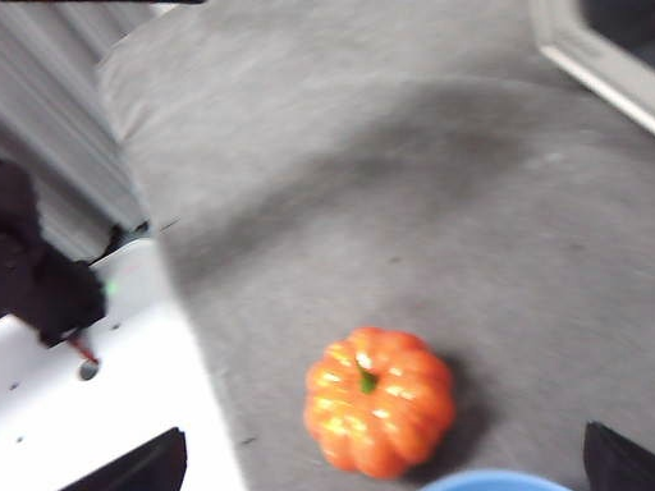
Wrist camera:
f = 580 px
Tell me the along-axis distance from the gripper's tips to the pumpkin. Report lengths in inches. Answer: ~6.1 inches
